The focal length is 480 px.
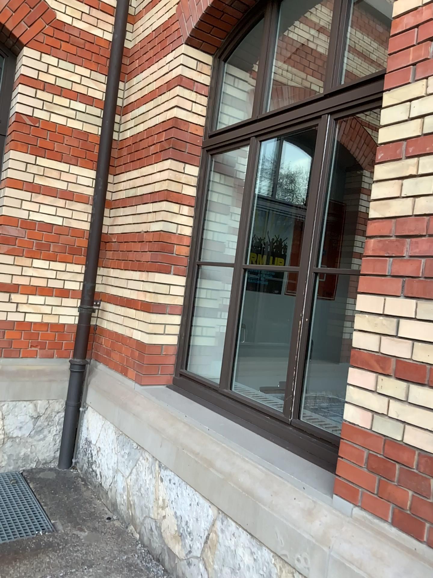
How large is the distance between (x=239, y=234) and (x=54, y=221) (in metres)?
1.66

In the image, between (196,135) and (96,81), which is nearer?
(196,135)

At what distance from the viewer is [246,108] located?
361 centimetres

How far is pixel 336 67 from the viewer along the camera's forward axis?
2.44 m

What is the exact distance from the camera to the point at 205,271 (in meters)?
3.54

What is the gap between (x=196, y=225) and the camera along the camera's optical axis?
3.41 metres

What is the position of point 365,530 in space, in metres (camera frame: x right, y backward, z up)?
(0.53, -1.68, -0.87)

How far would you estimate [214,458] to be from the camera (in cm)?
239

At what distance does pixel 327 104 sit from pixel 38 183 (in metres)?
2.33

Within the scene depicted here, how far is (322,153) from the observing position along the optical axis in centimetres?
244

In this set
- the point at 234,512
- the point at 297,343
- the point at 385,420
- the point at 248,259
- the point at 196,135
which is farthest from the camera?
the point at 196,135

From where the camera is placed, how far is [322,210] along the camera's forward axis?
8.01ft

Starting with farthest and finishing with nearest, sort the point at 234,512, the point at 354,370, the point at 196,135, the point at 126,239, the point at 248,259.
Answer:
the point at 126,239
the point at 196,135
the point at 248,259
the point at 234,512
the point at 354,370

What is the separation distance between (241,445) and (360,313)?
3.19ft

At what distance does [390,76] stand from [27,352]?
315 centimetres

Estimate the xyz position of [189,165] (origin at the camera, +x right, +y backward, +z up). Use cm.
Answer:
(-18, -332, 81)

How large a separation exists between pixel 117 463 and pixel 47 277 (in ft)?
4.99

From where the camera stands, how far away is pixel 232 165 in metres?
3.57

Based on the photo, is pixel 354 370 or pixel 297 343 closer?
pixel 354 370

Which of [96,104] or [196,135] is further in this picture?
[96,104]

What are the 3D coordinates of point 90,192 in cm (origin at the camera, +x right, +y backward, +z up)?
(-102, -390, 74)

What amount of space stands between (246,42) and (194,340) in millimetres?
2139

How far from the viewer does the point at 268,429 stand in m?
2.48
